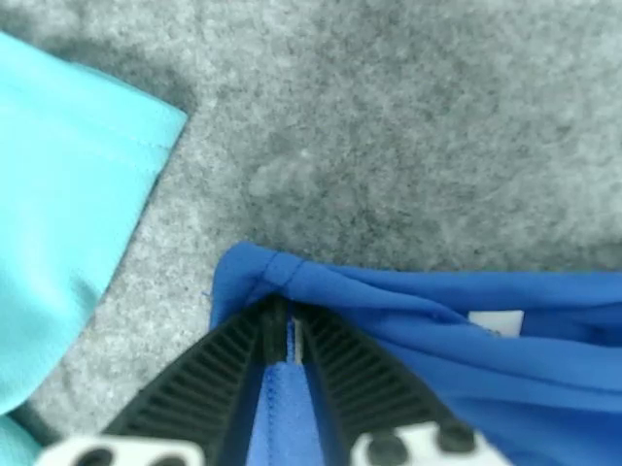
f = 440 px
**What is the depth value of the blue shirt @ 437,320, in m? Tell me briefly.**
The distance between the lens and the blue shirt @ 437,320 is 0.117 metres.

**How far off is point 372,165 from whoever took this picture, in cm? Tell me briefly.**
Seen from the camera, point 372,165 lies at a depth of 11.8 centimetres.

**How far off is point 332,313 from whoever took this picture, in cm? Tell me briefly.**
Point 332,313 has a depth from the camera of 11.5 centimetres.

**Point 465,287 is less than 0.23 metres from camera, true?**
yes

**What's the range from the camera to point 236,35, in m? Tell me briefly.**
Point 236,35 lies at roughly 0.111 metres from the camera.

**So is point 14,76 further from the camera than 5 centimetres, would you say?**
yes

